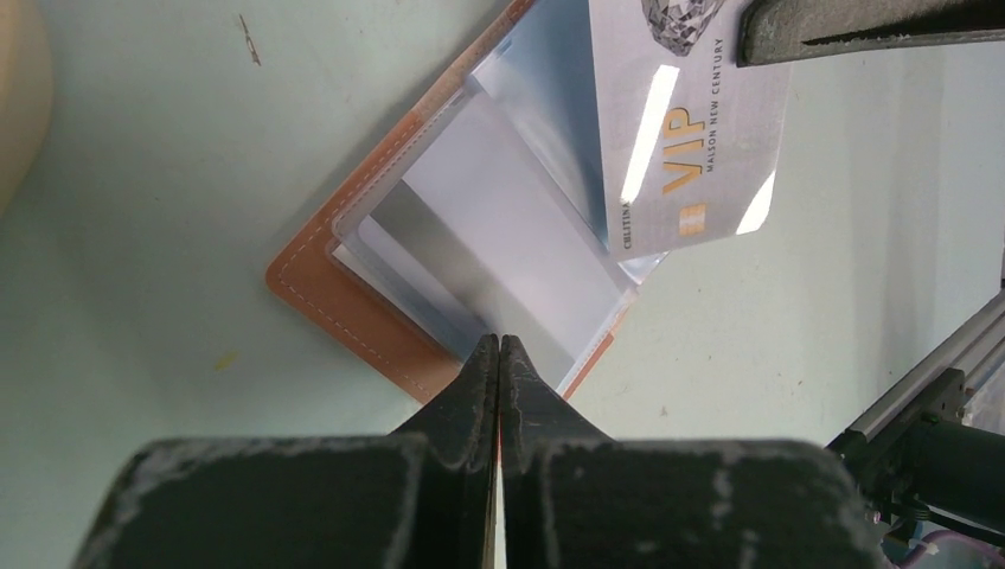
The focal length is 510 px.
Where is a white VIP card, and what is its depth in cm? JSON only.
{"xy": [692, 109], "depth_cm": 14.0}
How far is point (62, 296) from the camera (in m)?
0.103
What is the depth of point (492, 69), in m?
0.145
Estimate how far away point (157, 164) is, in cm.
10.9
